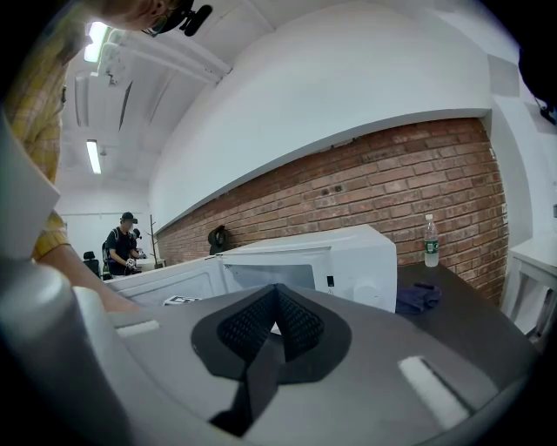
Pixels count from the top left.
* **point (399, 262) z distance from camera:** 50 centimeters.
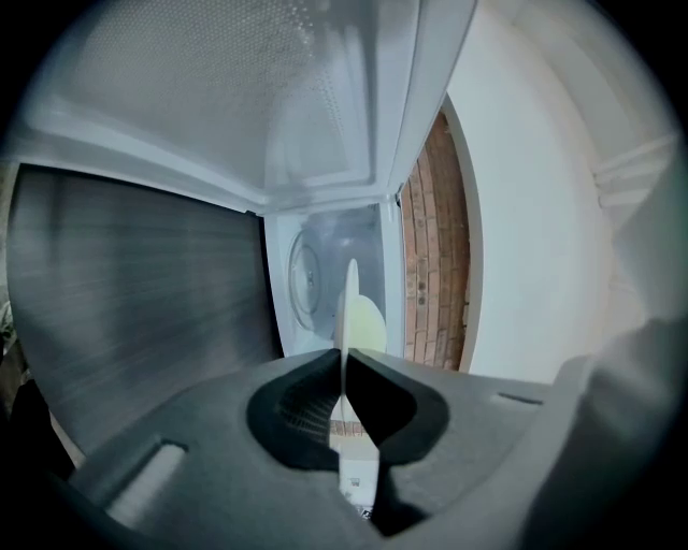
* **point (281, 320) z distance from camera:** 29 centimeters.
